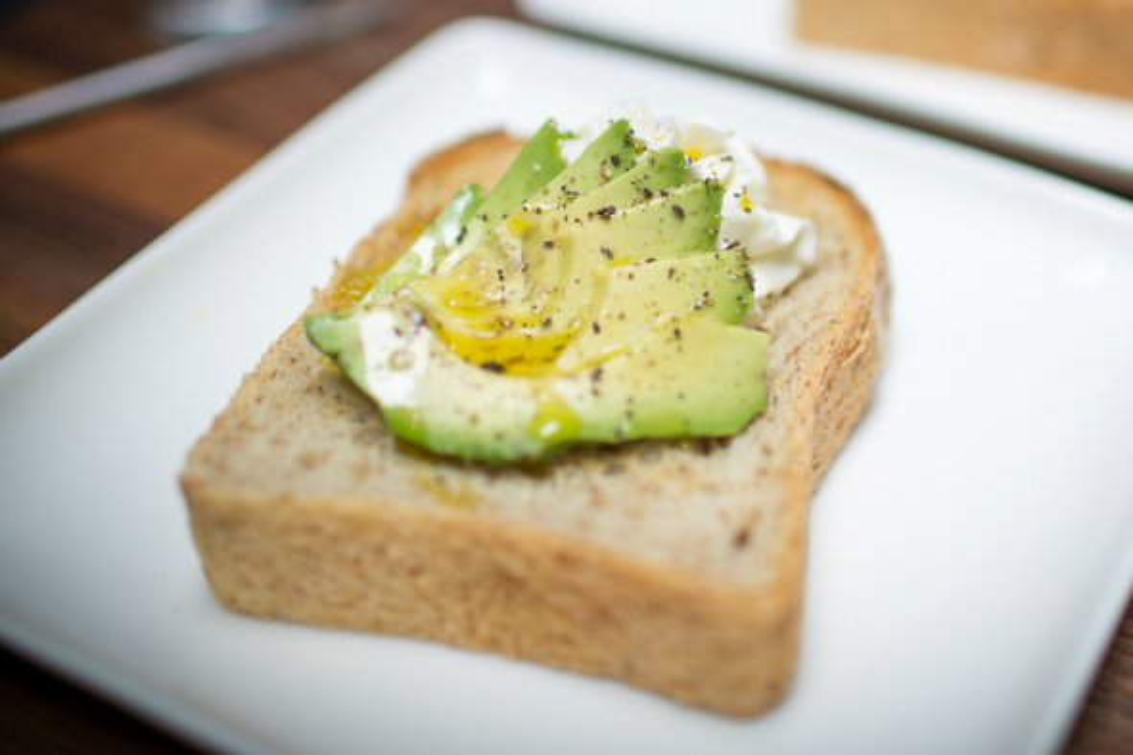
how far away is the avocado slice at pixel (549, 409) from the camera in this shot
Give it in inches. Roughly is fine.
Close to 8 inches.
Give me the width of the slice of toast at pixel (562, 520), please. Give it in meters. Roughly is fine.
It measures about 0.10 meters.
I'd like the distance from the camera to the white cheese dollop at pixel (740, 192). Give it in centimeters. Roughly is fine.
The depth is 24 centimeters.
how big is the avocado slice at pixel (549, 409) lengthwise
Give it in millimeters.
It's 72 millimeters long.
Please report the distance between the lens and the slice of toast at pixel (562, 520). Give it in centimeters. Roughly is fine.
I'd estimate 20 centimeters.
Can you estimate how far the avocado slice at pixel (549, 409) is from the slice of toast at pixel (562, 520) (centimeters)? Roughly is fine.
Estimated: 2 centimeters.
